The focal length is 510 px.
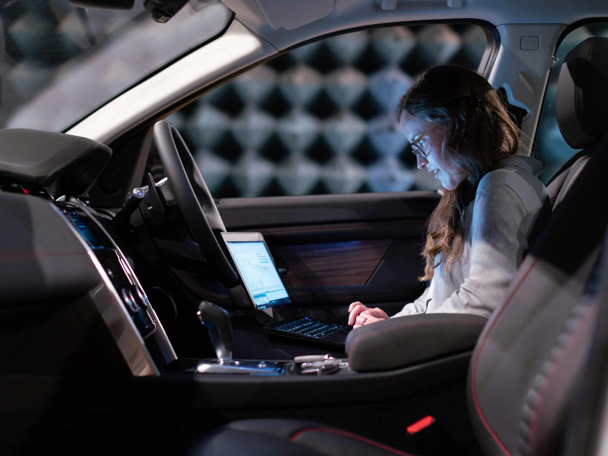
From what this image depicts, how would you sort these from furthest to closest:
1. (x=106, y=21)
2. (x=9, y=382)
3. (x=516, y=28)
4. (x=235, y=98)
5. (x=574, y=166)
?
(x=235, y=98) > (x=516, y=28) > (x=106, y=21) > (x=574, y=166) > (x=9, y=382)

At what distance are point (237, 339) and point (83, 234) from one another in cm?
56

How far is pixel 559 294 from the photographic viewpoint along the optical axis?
2.04 feet

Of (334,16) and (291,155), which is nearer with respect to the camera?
(334,16)

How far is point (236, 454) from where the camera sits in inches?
27.4

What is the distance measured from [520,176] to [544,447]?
28.2 inches

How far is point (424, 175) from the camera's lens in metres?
2.36

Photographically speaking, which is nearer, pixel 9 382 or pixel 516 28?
pixel 9 382

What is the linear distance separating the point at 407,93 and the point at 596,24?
1.20m

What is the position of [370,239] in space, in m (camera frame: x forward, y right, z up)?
(2.00, 0.27, -0.04)

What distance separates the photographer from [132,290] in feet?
3.42

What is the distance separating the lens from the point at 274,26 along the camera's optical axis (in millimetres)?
1761

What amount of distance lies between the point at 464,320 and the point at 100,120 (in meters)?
1.25

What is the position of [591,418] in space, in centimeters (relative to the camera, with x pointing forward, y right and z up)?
(45, 26, -17)

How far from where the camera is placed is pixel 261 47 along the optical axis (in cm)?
177

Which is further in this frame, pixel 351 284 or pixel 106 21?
pixel 351 284

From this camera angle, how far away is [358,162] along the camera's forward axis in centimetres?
238

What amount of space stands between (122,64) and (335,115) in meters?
1.04

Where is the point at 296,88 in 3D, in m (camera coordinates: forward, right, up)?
(2.36, -0.04, 0.65)

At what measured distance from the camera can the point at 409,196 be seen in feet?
6.83

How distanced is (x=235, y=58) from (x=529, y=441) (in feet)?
4.94

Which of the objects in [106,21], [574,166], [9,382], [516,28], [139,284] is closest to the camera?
[9,382]

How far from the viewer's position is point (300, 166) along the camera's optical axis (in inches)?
92.6
